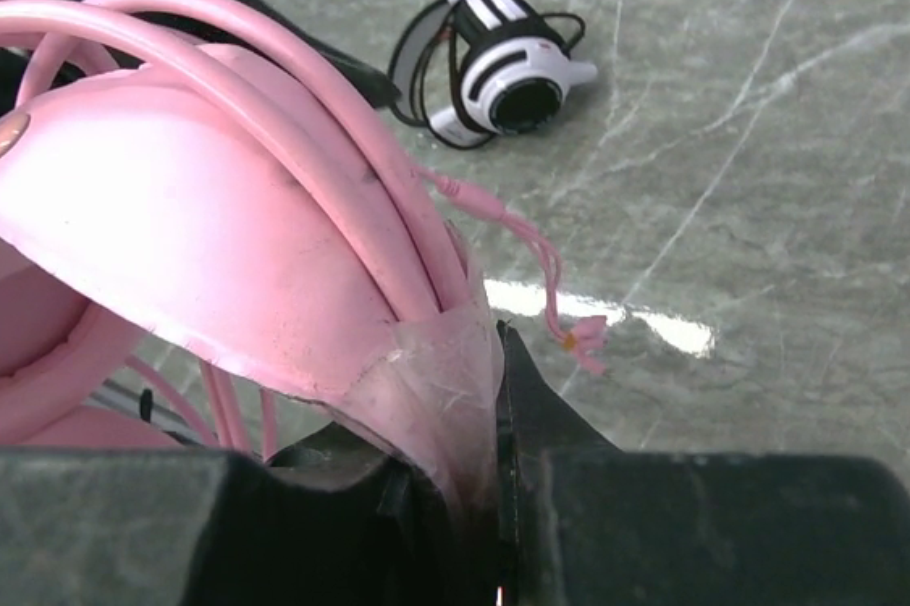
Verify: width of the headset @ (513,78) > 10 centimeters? yes
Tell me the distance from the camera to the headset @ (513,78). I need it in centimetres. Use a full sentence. From the viewpoint of this photo, the headset @ (513,78) is 52.1 centimeters away.
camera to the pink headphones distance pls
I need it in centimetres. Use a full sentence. Seen from the camera, the pink headphones lie at a depth of 8.4 centimeters.
